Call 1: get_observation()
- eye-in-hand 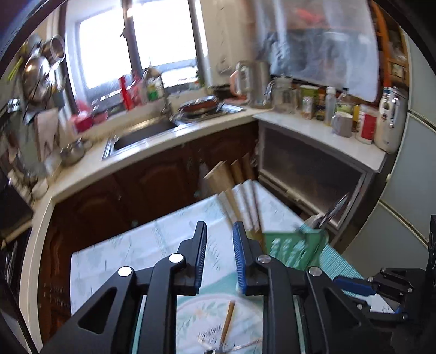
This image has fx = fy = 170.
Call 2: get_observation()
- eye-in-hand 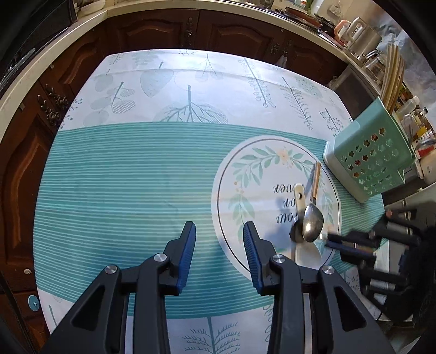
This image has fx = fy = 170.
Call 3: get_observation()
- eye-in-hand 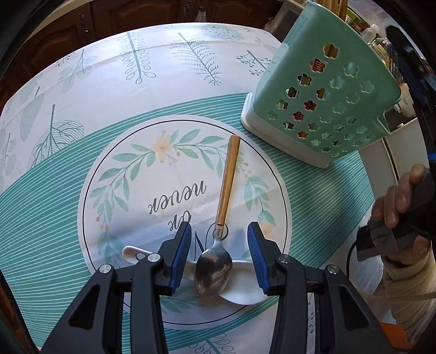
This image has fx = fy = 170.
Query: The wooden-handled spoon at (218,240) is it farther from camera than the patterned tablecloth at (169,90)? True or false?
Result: False.
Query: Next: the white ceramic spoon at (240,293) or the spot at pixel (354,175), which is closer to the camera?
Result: The white ceramic spoon at (240,293).
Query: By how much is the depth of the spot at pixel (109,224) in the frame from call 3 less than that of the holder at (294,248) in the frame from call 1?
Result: 4.1 inches.
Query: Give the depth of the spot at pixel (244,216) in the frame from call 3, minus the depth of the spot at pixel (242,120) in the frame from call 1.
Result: -24.6 inches.
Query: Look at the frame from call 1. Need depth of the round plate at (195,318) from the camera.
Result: 9.1 inches.
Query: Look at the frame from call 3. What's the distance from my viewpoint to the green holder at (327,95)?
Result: 3.5 inches.
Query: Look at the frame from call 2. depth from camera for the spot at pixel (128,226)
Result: 5.8 inches.
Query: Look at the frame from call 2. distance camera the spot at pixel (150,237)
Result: 5.8 inches.
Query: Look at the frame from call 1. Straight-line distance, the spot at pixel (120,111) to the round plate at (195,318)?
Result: 48.7 inches.
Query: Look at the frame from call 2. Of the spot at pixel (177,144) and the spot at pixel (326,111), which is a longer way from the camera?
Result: The spot at pixel (326,111).
